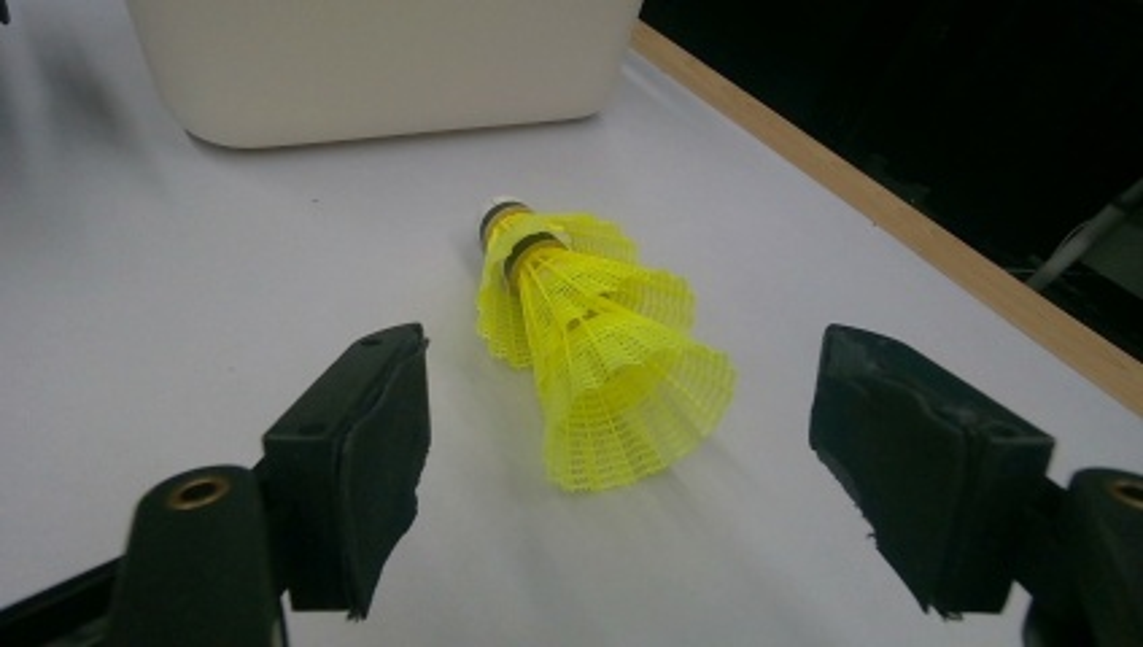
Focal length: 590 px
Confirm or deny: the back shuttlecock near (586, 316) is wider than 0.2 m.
nope
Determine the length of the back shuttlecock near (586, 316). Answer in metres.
I'd say 0.104 m.
